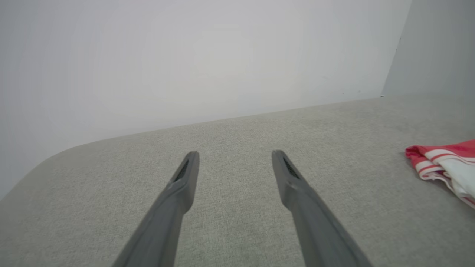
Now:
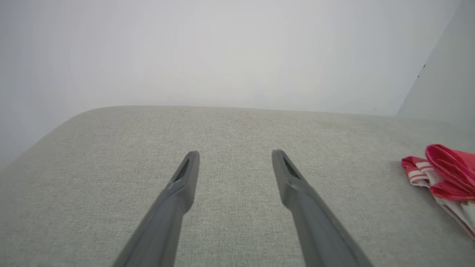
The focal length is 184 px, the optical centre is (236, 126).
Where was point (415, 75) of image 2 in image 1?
[393, 50]
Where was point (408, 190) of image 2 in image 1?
[420, 187]
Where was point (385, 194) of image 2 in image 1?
[395, 200]
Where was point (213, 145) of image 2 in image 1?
hidden
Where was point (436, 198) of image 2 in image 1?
[453, 190]
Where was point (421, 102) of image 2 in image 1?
[403, 76]
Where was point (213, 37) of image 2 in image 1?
[175, 49]
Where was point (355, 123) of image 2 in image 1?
[343, 114]
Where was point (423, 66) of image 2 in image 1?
[399, 40]
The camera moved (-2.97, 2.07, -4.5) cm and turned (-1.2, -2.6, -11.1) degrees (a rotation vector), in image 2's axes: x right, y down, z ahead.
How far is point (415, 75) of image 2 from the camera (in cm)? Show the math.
Same point in image 1: (393, 50)
Lens distortion: too large to triangulate
Depth by eye ≈ 63.9 cm
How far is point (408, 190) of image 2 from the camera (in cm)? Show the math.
Same point in image 1: (420, 187)
Lens distortion: too large to triangulate
Depth by eye ≈ 24.2 cm
